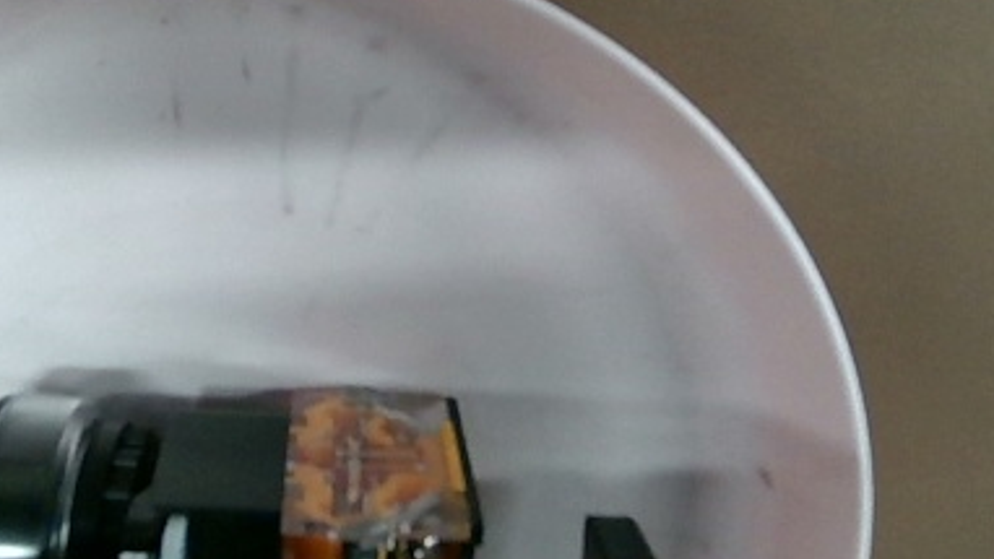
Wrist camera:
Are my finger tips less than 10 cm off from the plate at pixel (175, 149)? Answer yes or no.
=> yes
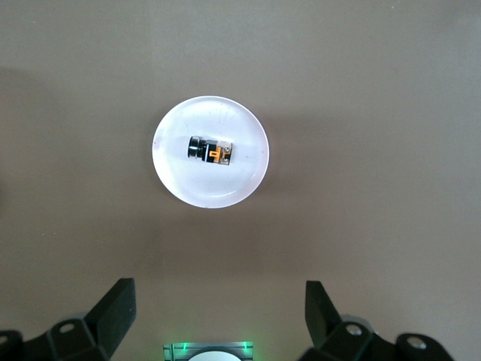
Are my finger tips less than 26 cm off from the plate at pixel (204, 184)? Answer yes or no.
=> no
